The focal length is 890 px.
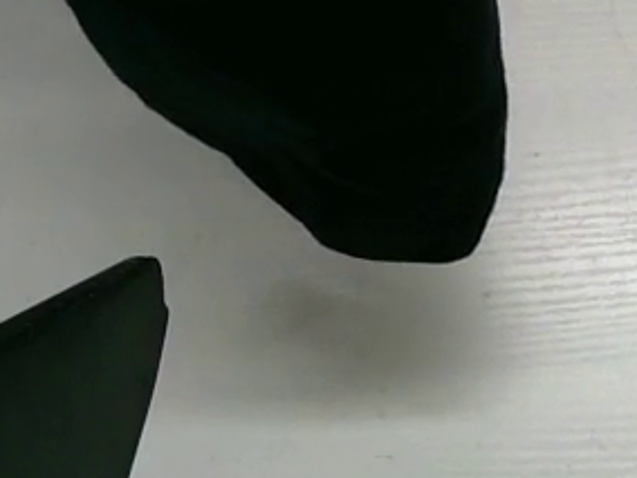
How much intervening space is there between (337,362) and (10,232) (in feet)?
0.440

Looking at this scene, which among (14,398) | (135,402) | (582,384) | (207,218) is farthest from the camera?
(207,218)

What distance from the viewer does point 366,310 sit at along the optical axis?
12.48 inches

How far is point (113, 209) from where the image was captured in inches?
13.59

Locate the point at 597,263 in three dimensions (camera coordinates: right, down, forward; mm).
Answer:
(98, 9, 304)

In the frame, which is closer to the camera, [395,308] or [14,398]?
[14,398]

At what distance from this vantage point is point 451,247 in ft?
0.719

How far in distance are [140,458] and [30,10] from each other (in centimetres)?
18.5

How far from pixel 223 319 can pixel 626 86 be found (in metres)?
0.170

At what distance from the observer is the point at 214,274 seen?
331 mm

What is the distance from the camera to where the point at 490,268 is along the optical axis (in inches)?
12.25

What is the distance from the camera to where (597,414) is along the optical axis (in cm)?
29.3

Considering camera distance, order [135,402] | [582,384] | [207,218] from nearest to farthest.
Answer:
[135,402] → [582,384] → [207,218]

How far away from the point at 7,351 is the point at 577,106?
0.841 ft

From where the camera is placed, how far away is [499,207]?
0.315 m

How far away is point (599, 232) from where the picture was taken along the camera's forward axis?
1.006 ft

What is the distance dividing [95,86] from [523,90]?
0.549 feet

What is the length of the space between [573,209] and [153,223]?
154 millimetres

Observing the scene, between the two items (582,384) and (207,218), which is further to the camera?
(207,218)

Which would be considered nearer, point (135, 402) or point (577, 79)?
point (135, 402)

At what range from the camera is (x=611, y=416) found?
0.292 meters

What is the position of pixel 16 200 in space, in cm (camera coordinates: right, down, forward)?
(-11.3, -1.5, 35.4)

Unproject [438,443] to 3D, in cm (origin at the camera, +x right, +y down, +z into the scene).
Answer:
(4.1, 6.8, 30.1)
